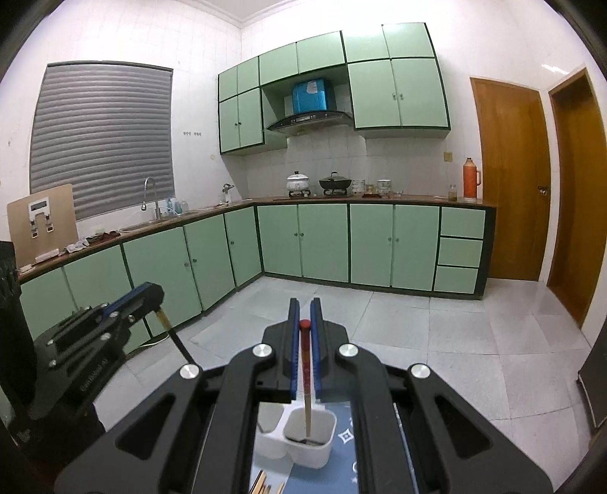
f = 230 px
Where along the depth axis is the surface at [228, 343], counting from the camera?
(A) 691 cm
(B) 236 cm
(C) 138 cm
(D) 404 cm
(C) 138 cm
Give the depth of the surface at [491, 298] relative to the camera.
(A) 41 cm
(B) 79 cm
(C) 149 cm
(C) 149 cm
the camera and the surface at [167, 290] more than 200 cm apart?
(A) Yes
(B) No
(B) No
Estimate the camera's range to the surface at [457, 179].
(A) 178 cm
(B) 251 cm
(A) 178 cm
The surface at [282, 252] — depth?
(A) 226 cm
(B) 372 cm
(A) 226 cm
